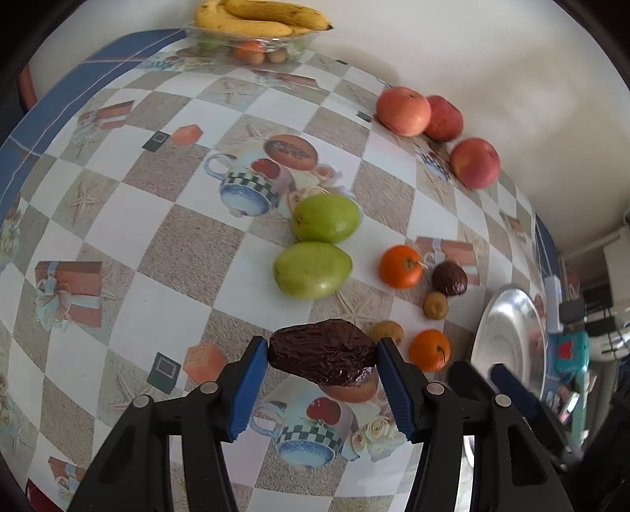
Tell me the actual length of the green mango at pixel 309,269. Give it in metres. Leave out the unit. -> 0.050
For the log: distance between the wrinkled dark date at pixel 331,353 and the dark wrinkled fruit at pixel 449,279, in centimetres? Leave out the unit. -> 14.0
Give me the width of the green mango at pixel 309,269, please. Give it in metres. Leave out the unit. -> 0.035
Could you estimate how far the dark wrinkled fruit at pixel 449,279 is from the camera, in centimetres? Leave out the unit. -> 19.0
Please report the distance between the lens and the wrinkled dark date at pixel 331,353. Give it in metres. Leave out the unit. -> 0.107
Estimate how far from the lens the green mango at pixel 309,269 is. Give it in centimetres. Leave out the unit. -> 14.2
